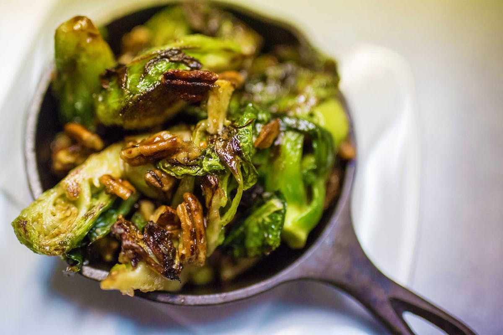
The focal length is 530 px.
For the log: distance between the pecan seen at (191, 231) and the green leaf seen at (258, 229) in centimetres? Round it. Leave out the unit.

3

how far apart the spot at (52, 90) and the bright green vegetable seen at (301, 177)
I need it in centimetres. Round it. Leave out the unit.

11

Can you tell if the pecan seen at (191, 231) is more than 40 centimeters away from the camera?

no

